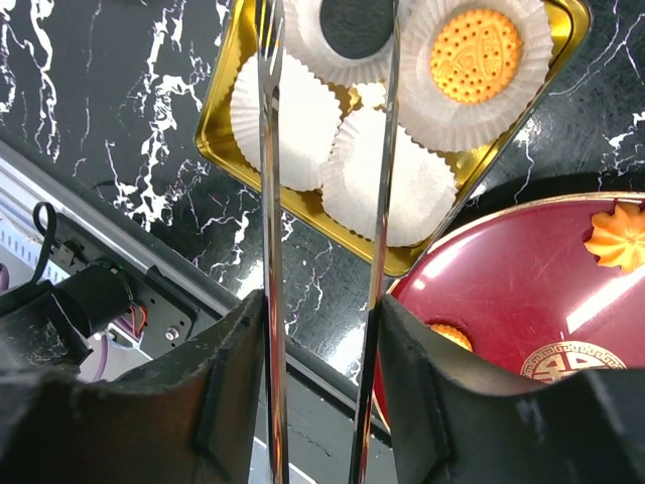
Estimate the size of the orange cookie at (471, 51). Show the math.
Actual span: about 4.8 cm
Edges: (445, 25), (505, 86)
Apparent span = sqrt((505 - 445)^2 + (86 - 25)^2) = 86 px
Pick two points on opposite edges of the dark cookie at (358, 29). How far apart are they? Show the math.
Actual span: about 4.5 cm
Edges: (321, 29), (392, 29)
Apparent span = 392 - 321 = 71 px
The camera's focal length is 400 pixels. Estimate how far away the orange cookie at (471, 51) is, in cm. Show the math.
Depth = focal length * actual span / apparent span = 400 * 4.8 / 86 = 22.3 cm
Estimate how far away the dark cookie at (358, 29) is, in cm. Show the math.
Depth = focal length * actual span / apparent span = 400 * 4.5 / 71 = 25.4 cm
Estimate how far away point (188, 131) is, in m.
0.33
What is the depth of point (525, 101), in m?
0.21
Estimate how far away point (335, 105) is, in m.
0.25
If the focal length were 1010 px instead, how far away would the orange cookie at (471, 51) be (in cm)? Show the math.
Depth = focal length * actual span / apparent span = 1010 * 4.8 / 86 = 56.4 cm
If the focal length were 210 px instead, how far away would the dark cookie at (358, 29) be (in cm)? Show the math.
Depth = focal length * actual span / apparent span = 210 * 4.5 / 71 = 13.3 cm
